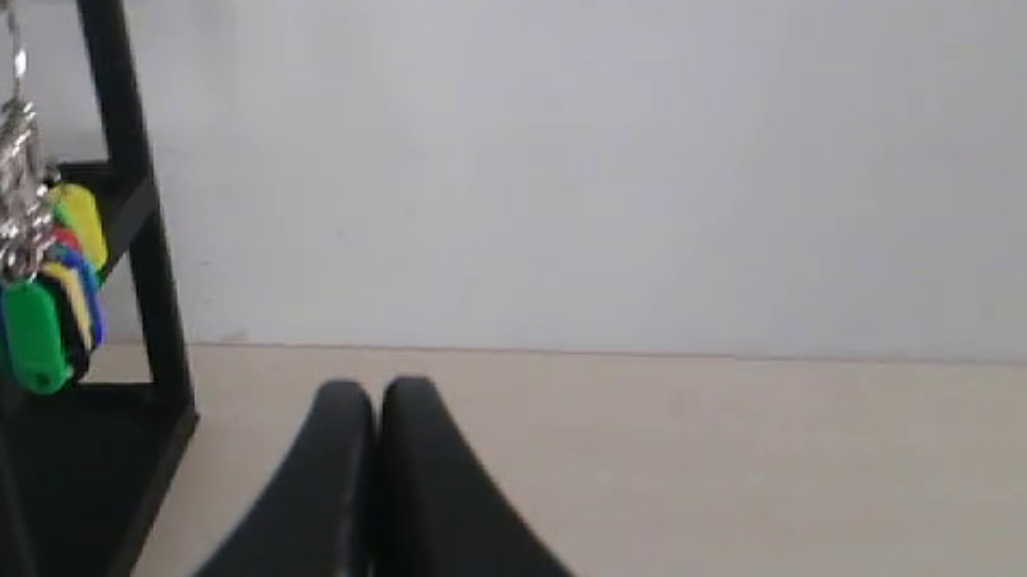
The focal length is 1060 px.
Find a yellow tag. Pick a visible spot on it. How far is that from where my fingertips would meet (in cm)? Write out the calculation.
Where the fingertips would meet: at (381, 456), depth ≈ 12.0 cm
Yellow tag: at (74, 199), depth ≈ 46.5 cm
Ahead = object depth - fingertip depth = 46.5 - 12.0 = 34.5 cm
Right of the fingertips ≈ -13.5 cm
Down from the fingertips ≈ -2.0 cm
Straight-line distance = √(ahead² + right² + down²) = √(34.5² + (-13.5)² + (-2.0)²) = 37.1 cm
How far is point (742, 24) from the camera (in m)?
0.620
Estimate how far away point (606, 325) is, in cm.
72.0
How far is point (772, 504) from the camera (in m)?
0.587
